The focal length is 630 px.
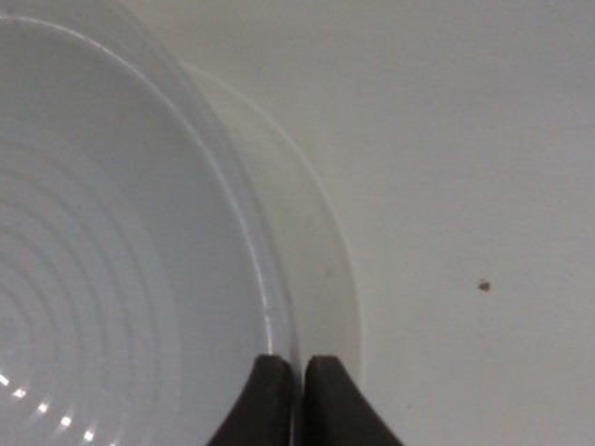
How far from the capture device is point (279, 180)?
0.649 feet

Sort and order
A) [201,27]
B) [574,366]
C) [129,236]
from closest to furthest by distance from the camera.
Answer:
[129,236] < [574,366] < [201,27]

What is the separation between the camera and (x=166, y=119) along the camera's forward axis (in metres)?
0.150

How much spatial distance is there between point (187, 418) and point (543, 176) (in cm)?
11.8

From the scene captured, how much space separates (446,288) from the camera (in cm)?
18.9

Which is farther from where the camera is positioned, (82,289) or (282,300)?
(282,300)

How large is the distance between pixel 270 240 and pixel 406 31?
0.076 m

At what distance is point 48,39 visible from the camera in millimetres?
150

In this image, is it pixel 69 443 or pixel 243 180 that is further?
pixel 243 180

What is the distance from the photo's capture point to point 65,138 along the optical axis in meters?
0.150

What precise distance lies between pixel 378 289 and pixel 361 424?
10.6 centimetres

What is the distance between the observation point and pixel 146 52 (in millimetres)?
208

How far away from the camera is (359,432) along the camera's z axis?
3.45 inches

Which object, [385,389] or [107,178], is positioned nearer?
[107,178]

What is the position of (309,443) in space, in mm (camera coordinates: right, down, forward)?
(2, 37, 105)

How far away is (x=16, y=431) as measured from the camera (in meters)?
0.155

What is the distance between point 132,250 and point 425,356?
0.093m

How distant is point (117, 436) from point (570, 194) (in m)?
0.138

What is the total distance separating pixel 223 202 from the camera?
151 millimetres

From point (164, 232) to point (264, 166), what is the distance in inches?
2.26

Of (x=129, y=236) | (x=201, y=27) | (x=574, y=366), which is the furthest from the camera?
(x=201, y=27)

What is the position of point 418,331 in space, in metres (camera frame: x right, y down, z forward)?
(0.036, 0.032, 0.191)

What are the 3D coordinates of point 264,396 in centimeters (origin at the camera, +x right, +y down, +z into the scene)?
(-0.5, 2.7, 9.7)
